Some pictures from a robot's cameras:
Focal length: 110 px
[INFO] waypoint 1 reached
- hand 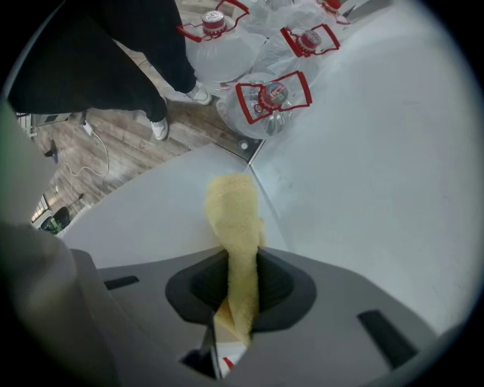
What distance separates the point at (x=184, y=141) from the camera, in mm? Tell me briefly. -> Maybe 692 mm.
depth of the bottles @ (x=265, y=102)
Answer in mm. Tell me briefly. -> Its depth is about 260 mm.
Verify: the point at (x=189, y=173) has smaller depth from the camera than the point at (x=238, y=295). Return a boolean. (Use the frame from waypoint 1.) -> False
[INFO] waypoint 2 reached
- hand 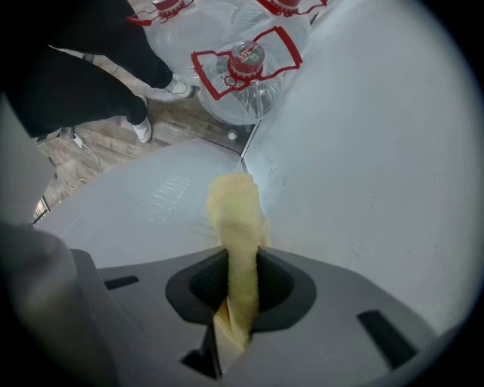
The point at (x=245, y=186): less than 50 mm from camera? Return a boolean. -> False
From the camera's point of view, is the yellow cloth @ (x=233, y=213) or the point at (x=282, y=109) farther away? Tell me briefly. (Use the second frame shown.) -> It would be the point at (x=282, y=109).
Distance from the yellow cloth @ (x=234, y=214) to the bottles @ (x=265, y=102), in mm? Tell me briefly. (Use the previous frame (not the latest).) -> Around 315 mm, point to point.
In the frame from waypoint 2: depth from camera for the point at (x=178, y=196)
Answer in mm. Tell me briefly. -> The depth is 159 mm.
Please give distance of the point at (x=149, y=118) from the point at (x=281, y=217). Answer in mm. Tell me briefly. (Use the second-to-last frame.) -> ~871 mm
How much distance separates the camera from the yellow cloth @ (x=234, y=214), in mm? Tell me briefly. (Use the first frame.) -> The yellow cloth @ (x=234, y=214) sits about 105 mm away.
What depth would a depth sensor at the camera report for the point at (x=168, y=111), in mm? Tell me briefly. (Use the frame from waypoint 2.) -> About 520 mm from the camera.
